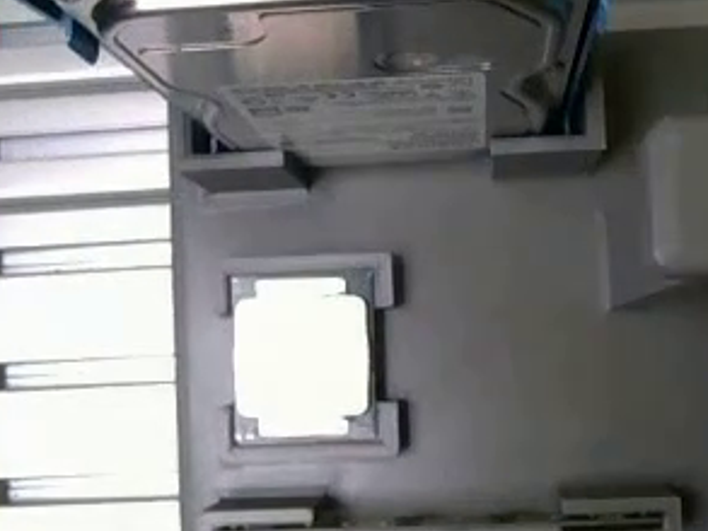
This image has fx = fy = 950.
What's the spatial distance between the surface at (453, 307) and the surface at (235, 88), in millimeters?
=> 117 mm
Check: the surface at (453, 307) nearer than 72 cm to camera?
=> yes
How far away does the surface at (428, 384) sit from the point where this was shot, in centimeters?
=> 30.8 cm
